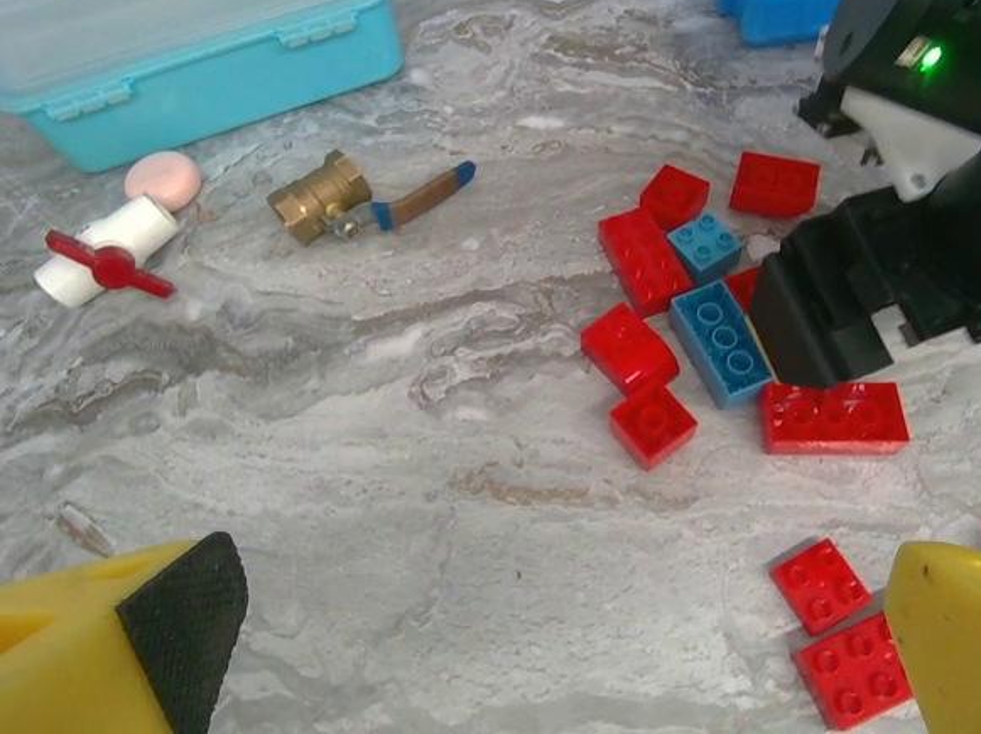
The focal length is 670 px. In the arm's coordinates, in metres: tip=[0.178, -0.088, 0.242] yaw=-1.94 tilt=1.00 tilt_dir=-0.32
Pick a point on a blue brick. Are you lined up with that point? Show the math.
Blue brick: at (706, 319)
Spot straight below the gripper: (598, 685)
Gap right in the image ≈ 0.065 m
Gap up in the image ≈ 0.178 m
Image right, in the arm's axes = (cos(yaw), sin(yaw)) = (cos(-1.94), sin(-1.94)) = (-0.361, -0.933)
Image up, in the arm's axes = (-sin(yaw), cos(yaw)) = (0.933, -0.361)
Move = gap right × image right + gap up × image up = 0.065 × (-0.361, -0.933) + 0.178 × (0.933, -0.361) = (0.143, -0.125) m
New position = tip + move = (0.178, -0.088) + (0.143, -0.125) = (0.321, -0.213) m
Length of the move = √(0.143² + (-0.125)²) = 0.190 m
Lined up (within 0.02 m)? 0.190 ≥ 0.02, so no
